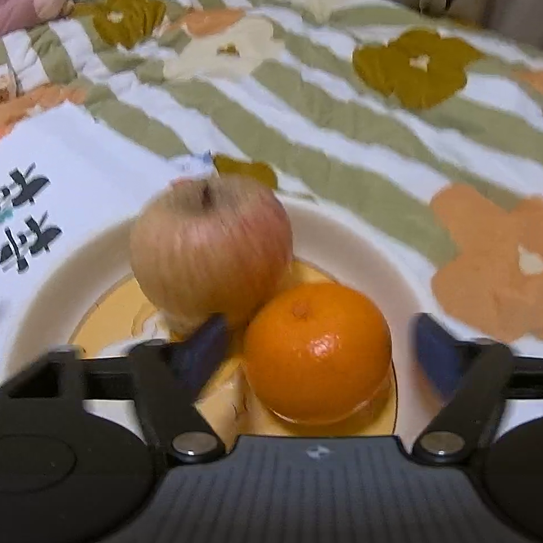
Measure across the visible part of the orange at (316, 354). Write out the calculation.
True span ~ 5.0 cm
Edges: (250, 386), (386, 321)
Span in the image = sqrt((386 - 250)**2 + (386 - 321)**2) = 151 px
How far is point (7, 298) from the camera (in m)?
0.21
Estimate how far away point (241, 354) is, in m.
0.19
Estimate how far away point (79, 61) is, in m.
0.84
